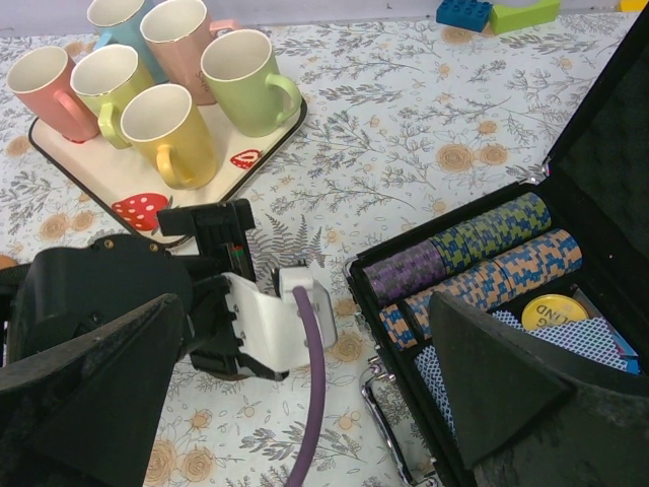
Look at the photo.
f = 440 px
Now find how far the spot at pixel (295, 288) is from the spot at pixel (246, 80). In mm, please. Roughly 292 mm.
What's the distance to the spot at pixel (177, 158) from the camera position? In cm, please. Looks like 46.2 cm.
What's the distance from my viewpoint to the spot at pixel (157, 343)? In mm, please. I'd say 124 mm.
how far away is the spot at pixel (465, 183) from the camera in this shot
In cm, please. Maybe 47.7 cm.
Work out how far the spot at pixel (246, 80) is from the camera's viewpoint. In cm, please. 45.8 cm.
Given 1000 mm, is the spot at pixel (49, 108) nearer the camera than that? yes
